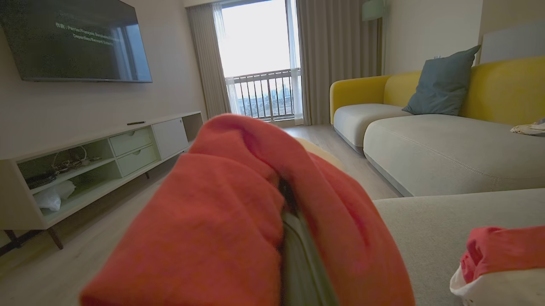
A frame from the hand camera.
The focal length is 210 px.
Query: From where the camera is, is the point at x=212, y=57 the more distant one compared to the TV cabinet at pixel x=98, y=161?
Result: yep
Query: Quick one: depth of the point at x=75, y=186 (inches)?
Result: 51.2 in
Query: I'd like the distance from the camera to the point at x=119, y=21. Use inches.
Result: 65.8 in
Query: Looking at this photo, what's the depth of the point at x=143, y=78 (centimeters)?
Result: 191.8 cm
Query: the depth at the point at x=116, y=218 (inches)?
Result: 49.5 in
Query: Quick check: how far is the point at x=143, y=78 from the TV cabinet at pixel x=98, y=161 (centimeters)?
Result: 98.5 cm
